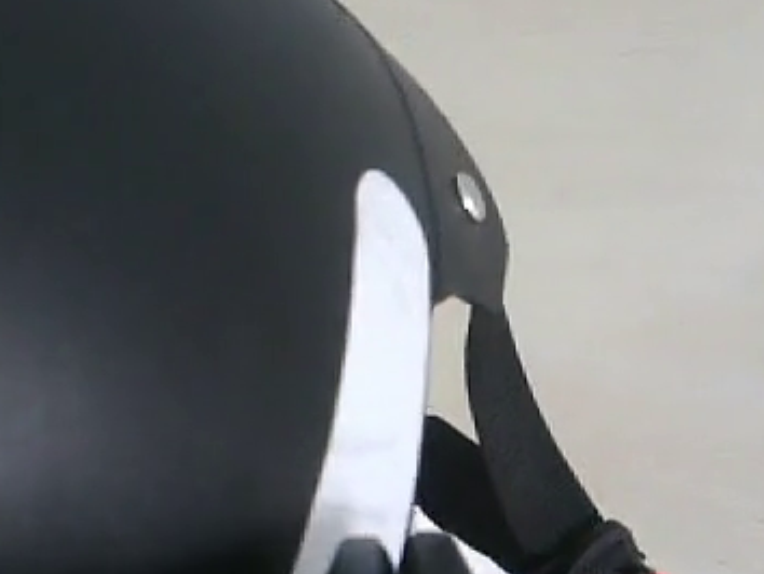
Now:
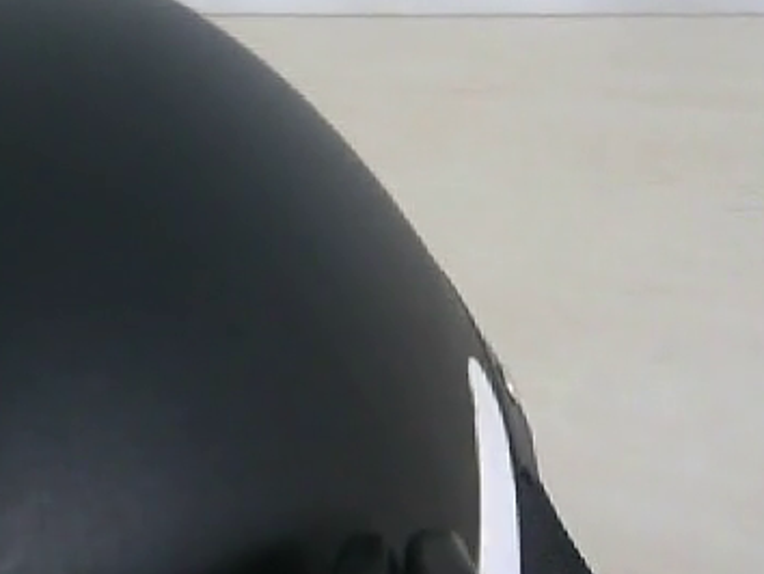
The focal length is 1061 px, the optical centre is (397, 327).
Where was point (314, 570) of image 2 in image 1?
moved
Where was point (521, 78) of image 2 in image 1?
out of view
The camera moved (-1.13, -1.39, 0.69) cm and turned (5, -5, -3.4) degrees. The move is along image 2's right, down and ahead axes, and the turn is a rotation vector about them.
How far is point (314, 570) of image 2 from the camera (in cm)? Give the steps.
Match in image 1: it moved, so can't triangulate
Estimated depth ≈ 10.9 cm
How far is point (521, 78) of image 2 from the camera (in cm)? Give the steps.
Match in image 1: out of view, so can't triangulate
Estimated depth ≈ 61.6 cm
